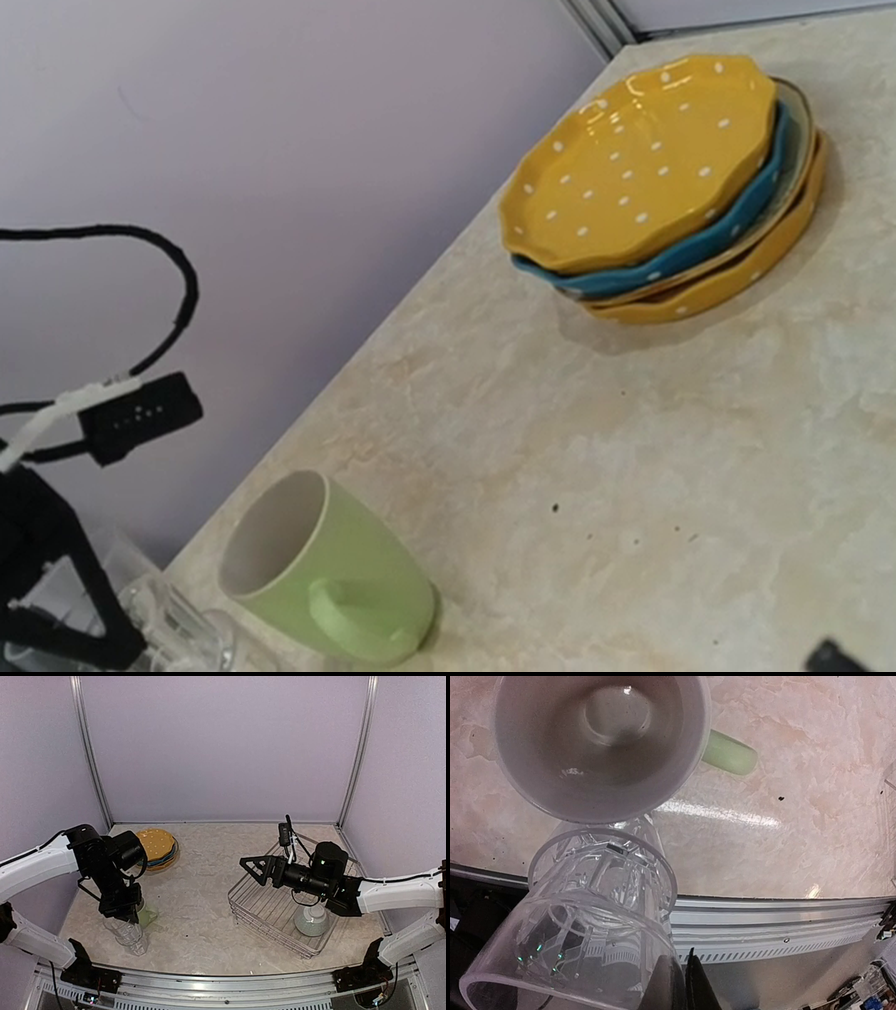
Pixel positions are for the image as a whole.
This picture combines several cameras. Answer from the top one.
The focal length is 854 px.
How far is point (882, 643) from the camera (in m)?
0.276
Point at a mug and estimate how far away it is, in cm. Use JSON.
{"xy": [335, 572], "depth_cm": 40.3}
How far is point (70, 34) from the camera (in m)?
0.671
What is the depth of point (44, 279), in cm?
68.5
